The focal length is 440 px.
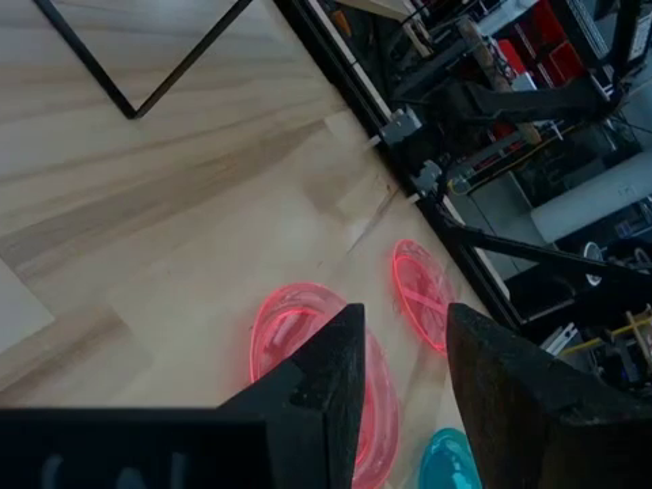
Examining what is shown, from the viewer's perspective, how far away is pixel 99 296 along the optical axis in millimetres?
243

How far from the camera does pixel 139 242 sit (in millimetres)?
278

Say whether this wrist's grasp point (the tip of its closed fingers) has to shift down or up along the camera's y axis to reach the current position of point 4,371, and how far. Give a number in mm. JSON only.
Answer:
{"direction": "down", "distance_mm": 33}

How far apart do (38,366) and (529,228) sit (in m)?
4.76

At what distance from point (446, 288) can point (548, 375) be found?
57.9 cm

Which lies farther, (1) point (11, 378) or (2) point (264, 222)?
(2) point (264, 222)

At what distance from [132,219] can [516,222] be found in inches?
184.58

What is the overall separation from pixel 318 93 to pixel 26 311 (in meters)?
0.48

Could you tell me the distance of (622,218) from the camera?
377.8 centimetres

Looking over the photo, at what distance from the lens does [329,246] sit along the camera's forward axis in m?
0.44

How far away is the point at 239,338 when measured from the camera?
300mm

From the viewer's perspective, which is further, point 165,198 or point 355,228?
point 355,228

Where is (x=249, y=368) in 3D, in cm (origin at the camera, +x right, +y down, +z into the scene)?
(-4.9, 8.1, 29.3)

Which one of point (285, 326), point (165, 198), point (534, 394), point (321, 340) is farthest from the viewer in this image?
point (285, 326)

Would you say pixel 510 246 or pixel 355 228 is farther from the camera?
pixel 510 246

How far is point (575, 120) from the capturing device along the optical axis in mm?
697

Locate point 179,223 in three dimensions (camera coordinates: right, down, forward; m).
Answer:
(-0.098, -0.014, 0.309)

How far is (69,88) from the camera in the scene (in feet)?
0.97

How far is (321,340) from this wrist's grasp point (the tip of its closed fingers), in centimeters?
3.4

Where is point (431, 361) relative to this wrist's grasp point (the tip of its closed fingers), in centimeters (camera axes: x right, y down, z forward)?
(9.8, 11.3, 37.9)

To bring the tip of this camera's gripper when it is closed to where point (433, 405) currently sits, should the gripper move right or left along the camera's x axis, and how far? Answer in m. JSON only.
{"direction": "right", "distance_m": 0.091}

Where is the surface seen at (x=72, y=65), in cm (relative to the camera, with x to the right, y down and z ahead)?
(-16.5, -11.7, 30.5)

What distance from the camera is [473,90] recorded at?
0.62 m

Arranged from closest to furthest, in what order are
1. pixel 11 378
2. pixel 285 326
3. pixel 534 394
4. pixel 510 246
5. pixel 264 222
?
pixel 534 394
pixel 11 378
pixel 285 326
pixel 264 222
pixel 510 246

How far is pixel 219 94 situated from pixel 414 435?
36.3 cm

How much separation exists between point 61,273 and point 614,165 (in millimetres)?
4589

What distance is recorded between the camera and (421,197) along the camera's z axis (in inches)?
26.91
